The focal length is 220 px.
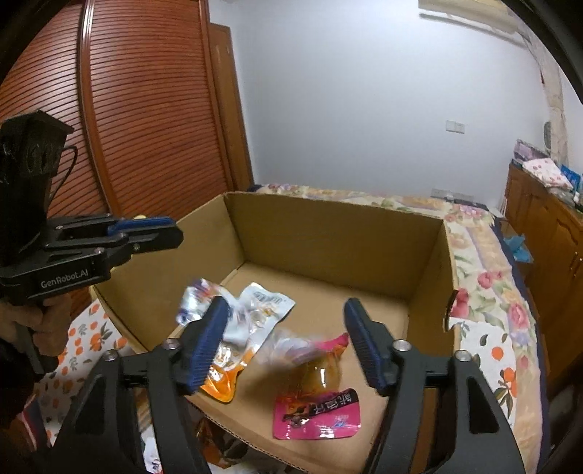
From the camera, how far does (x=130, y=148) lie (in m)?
0.678

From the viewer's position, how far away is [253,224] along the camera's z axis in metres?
0.332

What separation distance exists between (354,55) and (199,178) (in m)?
1.529

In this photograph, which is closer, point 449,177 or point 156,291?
point 156,291

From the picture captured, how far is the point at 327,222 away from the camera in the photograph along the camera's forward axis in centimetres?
26.8

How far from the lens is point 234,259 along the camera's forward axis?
36.3cm

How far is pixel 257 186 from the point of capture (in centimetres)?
125.5

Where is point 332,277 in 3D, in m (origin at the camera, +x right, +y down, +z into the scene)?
(0.066, 0.050, 0.306)

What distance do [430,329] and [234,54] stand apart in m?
2.456

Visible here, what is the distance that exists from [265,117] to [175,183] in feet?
4.491

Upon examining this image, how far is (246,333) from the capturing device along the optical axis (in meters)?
0.243

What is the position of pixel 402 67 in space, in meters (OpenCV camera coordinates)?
(0.905, -1.342, 1.155)

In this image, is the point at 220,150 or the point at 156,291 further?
the point at 220,150

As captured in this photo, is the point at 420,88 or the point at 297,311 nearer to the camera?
the point at 297,311

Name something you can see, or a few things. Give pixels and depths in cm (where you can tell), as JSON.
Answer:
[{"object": "blurred white-blue packet", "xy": [192, 300]}, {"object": "white packet", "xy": [261, 310], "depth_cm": 27.0}, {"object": "pink packet", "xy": [317, 414], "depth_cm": 15.2}, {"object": "orange packet", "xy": [220, 381], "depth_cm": 19.4}, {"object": "floral quilt", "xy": [484, 287]}, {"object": "open cardboard box", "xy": [328, 237], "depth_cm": 27.8}]

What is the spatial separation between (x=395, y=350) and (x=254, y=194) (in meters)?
0.271

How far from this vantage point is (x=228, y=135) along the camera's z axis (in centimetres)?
115.2

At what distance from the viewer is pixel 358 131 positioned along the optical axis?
1643 mm
